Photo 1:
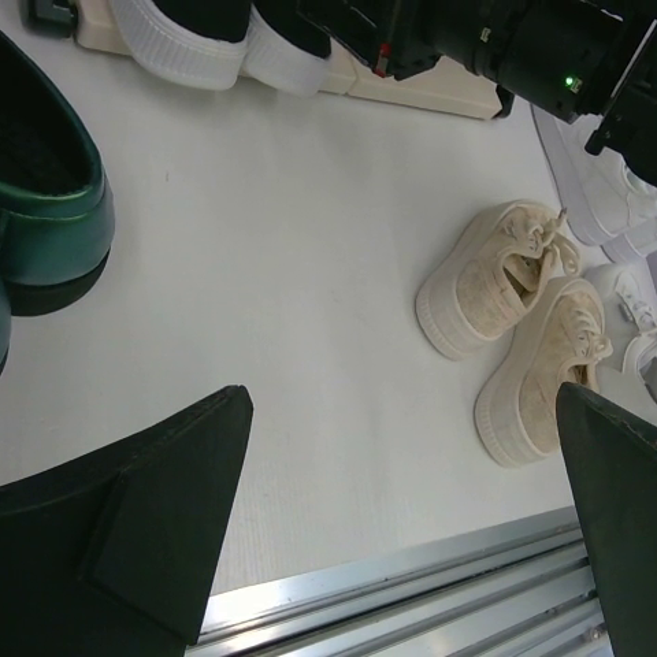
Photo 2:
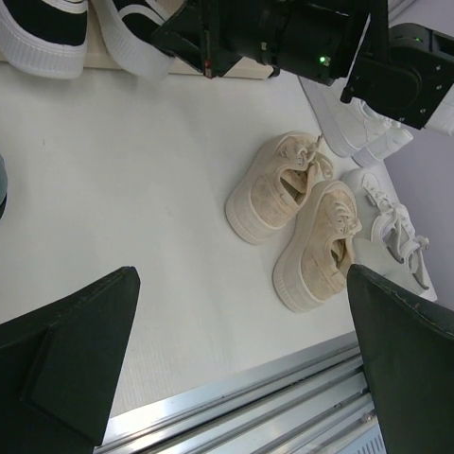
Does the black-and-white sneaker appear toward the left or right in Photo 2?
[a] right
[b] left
[b] left
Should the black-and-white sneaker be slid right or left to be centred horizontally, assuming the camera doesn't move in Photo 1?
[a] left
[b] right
[b] right
